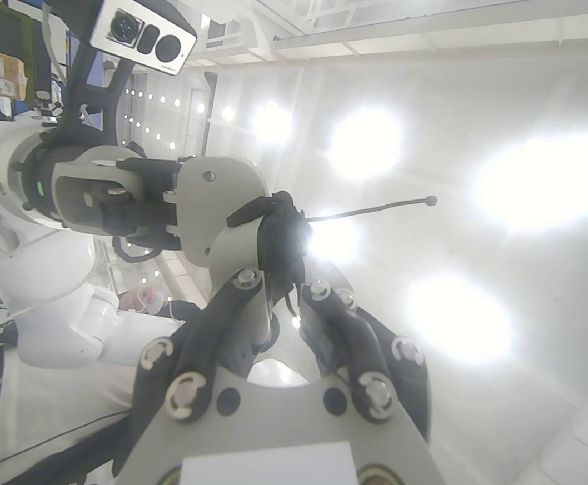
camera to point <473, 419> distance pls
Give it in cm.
About 444 cm.
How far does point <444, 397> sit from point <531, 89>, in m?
Somewhere around 5.06 m.
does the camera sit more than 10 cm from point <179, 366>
No
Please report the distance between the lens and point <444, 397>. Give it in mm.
Close to 4622 mm.
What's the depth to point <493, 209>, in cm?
Roughly 401 cm.
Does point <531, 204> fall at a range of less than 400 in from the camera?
Yes
